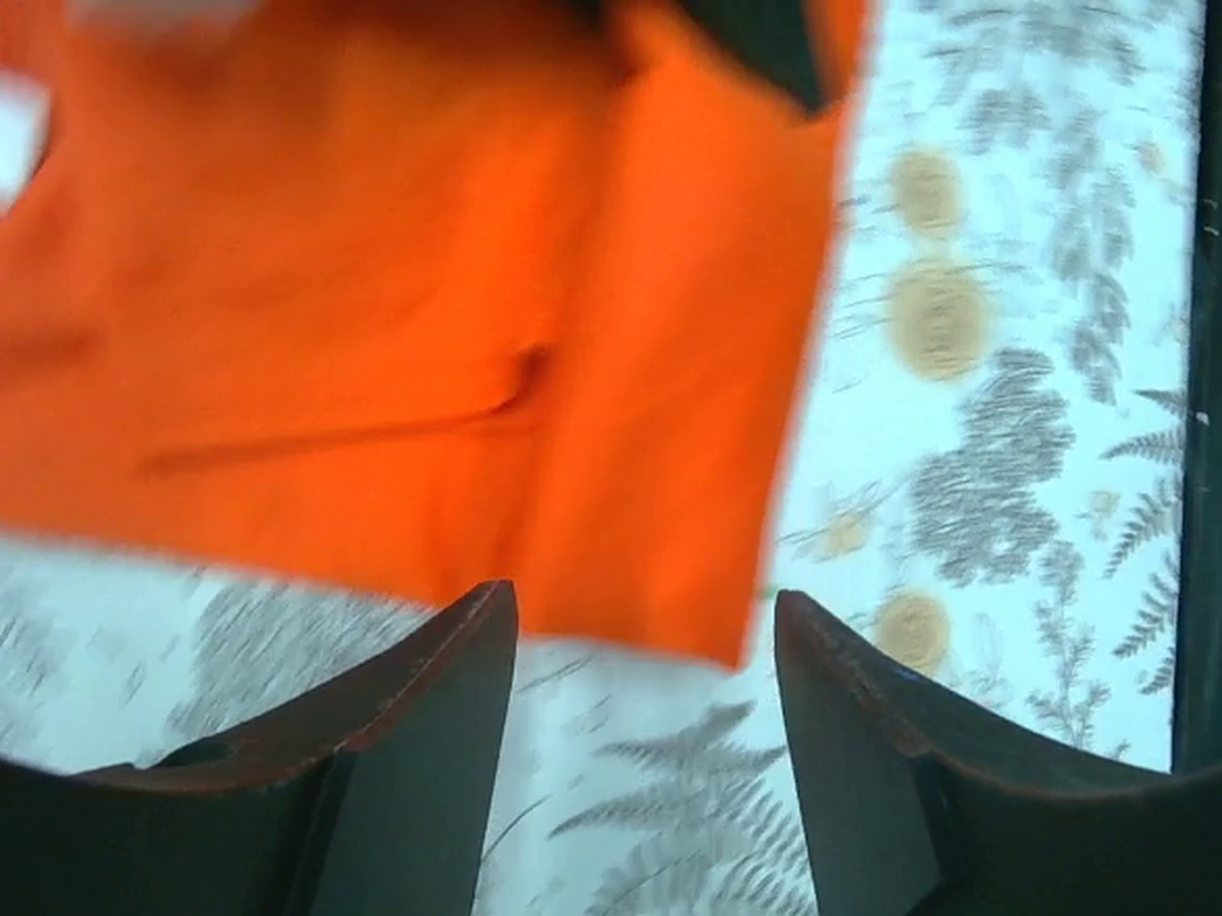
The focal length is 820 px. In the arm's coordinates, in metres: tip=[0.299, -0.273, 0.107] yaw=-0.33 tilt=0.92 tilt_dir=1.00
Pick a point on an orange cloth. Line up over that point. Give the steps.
Orange cloth: pixel (417, 313)
Where the gripper would land: (562, 574)
Offset right in the picture ≈ -0.039 m
Offset up in the picture ≈ 0.069 m
Picture right, in the arm's axes = (cos(yaw), sin(yaw)) = (cos(-0.33), sin(-0.33)) = (0.946, -0.324)
Picture up, in the arm's axes = (-sin(yaw), cos(yaw)) = (0.324, 0.946)
Move = offset right × picture right + offset up × picture up = -0.039 × (0.946, -0.324) + 0.069 × (0.324, 0.946) = (-0.015, 0.078) m
New position = tip + move = (0.299, -0.273) + (-0.015, 0.078) = (0.284, -0.195) m
Distance to move = √((-0.015)² + 0.078²) = 0.079 m
Lined up before moving (within 0.02 m)? 0.079 ≥ 0.02, so no
